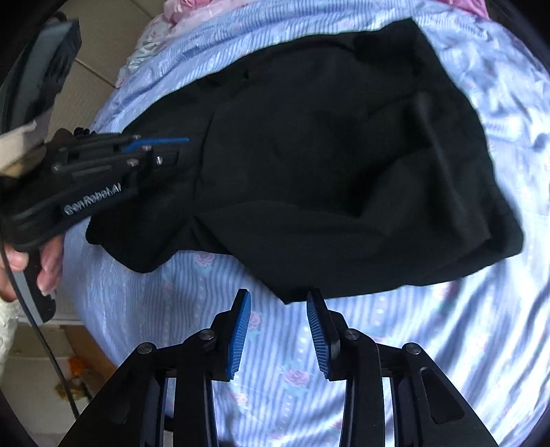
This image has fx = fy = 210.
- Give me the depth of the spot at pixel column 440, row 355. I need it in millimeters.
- 105 mm
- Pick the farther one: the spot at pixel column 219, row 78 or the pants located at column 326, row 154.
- The spot at pixel column 219, row 78
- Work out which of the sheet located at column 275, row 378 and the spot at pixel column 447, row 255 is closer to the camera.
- The spot at pixel column 447, row 255
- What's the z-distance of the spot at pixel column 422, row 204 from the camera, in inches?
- 4.2 in
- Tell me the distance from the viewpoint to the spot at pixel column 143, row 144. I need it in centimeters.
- 11.5 cm
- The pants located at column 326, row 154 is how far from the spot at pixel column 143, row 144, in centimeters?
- 13.4 cm
